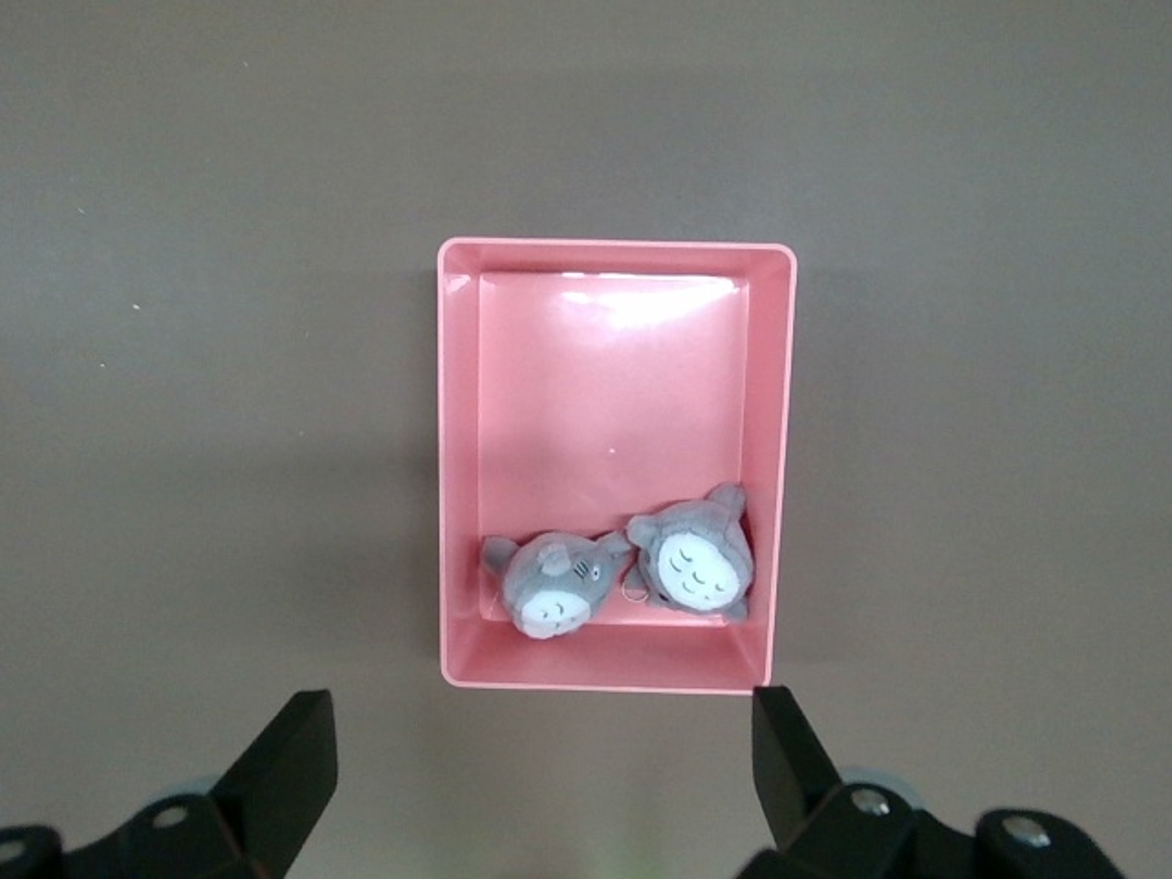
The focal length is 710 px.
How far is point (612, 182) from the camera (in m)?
0.562
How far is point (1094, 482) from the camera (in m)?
0.587
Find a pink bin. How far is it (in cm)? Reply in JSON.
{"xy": [614, 484], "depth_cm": 59.6}
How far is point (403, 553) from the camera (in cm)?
60.9
